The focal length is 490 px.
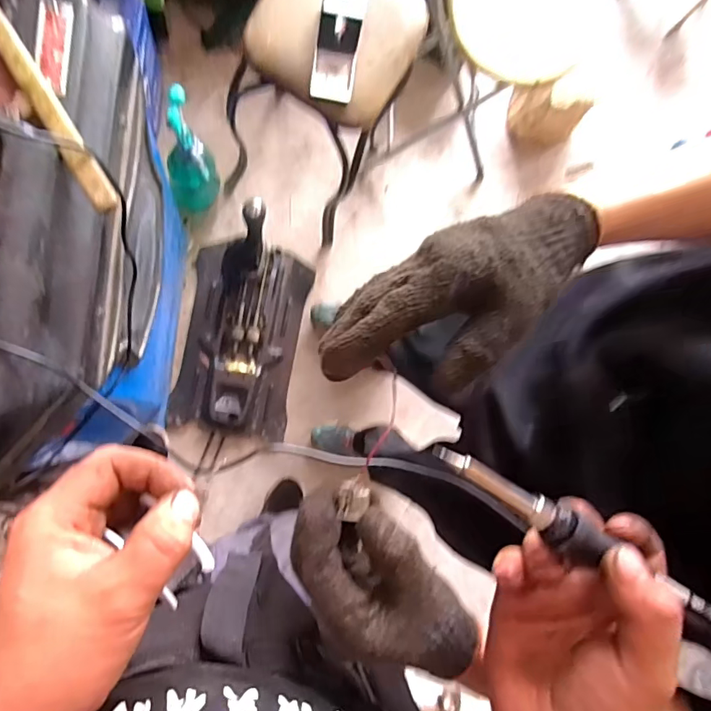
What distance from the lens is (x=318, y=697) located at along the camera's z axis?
0.271m

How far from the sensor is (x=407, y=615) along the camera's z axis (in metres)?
0.273

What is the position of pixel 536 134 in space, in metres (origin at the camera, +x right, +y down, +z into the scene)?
(0.479, -0.590, 1.530)

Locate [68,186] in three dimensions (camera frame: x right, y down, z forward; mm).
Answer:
(-336, -195, 561)

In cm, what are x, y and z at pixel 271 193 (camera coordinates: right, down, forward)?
(-23.4, -42.6, 136.9)

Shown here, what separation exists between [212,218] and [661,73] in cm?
139.1

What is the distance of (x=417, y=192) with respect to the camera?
60.40 inches

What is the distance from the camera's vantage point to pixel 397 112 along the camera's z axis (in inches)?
53.99

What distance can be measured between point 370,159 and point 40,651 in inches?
57.78

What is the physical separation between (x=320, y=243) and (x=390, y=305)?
1148 mm

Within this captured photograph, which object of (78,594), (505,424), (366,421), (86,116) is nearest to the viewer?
(78,594)

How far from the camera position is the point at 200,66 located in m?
1.420

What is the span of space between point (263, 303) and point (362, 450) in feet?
1.510

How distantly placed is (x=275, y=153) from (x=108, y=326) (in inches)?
36.59

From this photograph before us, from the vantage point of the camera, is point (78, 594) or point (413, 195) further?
point (413, 195)

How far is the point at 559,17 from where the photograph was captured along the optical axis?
1812mm

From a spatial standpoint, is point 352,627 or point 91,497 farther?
point 352,627

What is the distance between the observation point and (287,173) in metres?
1.447

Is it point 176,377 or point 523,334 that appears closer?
point 523,334

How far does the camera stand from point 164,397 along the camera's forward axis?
122.5cm

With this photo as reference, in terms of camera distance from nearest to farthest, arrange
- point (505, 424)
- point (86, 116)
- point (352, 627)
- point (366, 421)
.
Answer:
1. point (352, 627)
2. point (505, 424)
3. point (86, 116)
4. point (366, 421)

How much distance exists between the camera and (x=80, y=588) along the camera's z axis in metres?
0.177

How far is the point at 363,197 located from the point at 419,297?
47.99 inches
